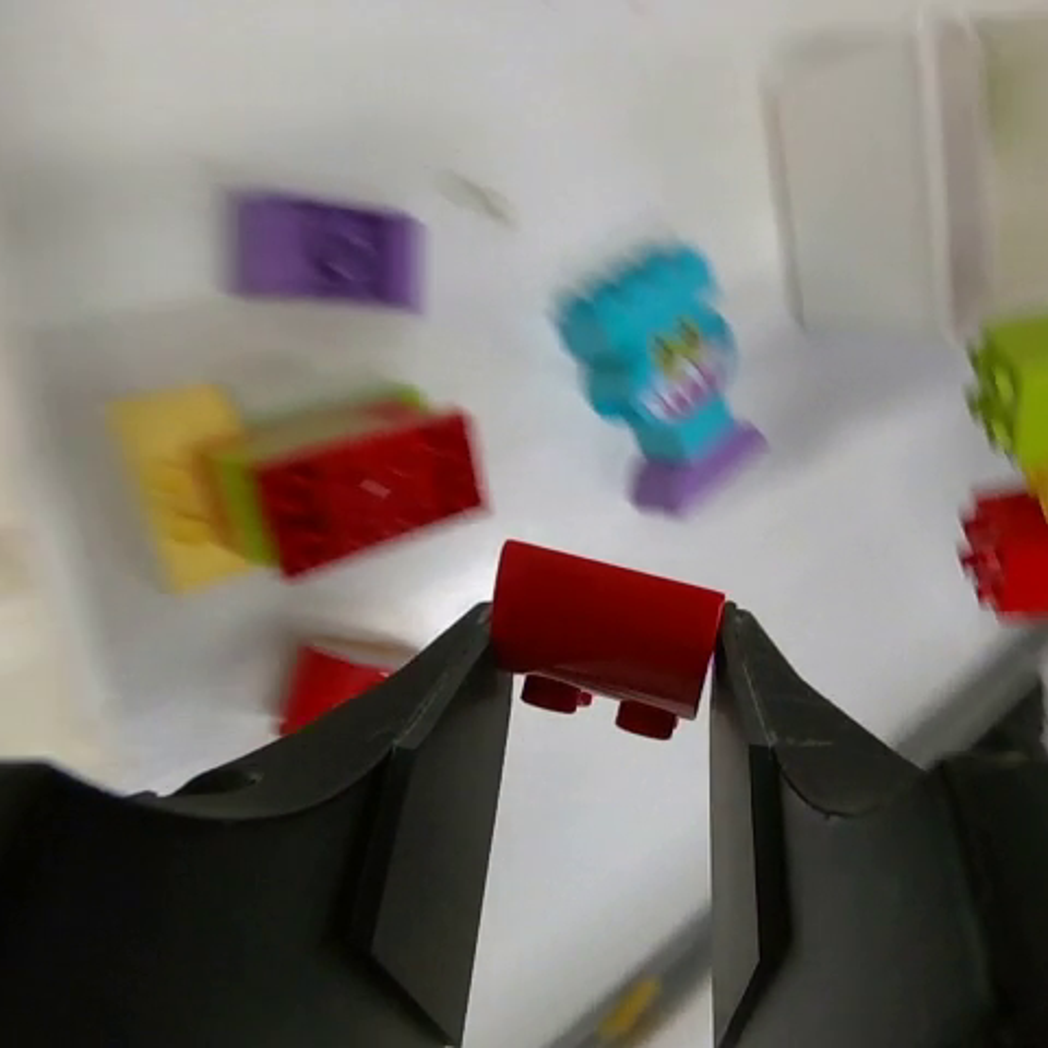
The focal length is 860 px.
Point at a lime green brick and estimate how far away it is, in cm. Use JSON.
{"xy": [1033, 370], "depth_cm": 22.5}
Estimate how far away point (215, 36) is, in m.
0.256
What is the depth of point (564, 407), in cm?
36.3
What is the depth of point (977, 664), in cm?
65.0
